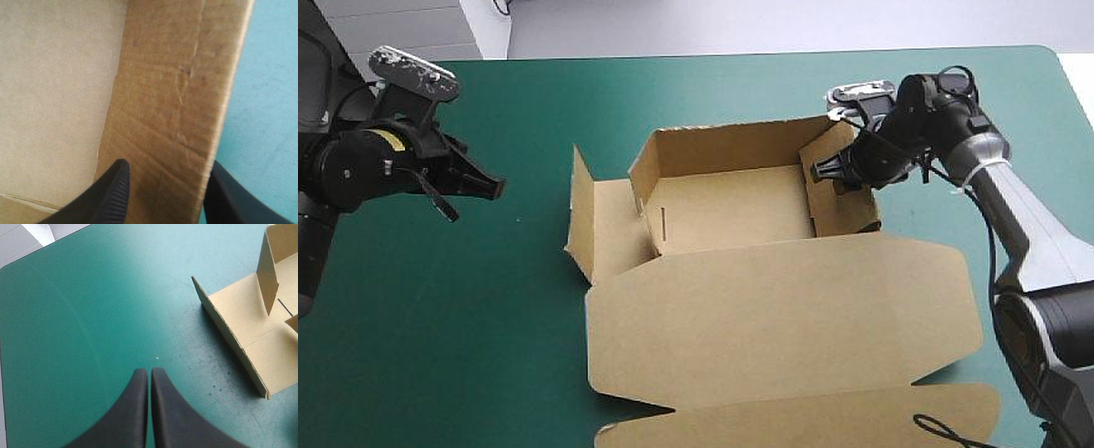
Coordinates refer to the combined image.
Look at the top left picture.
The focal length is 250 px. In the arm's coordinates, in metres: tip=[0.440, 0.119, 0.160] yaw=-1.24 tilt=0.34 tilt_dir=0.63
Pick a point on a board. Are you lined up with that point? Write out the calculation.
Board: pixel (169, 87)
Going straight down, the gripper lands at: (166, 178)
Error right in the picture ≈ 0.001 m
Error up in the picture ≈ 0.044 m
Picture right, in the arm's axes = (cos(yaw), sin(yaw)) = (cos(-1.24), sin(-1.24)) = (0.325, -0.946)
Picture up, in the arm's axes = (-sin(yaw), cos(yaw)) = (0.946, 0.325)
Move = error right × picture right + error up × picture up = 0.001 × (0.325, -0.946) + 0.044 × (0.946, 0.325) = (0.042, 0.013) m
Goal = tip + move = (0.440, 0.119) + (0.042, 0.013) = (0.482, 0.132) m
Distance to move = √(0.042² + 0.013²) = 0.044 m
Lined up (within 0.02 m)? 0.044 ≥ 0.02, so no
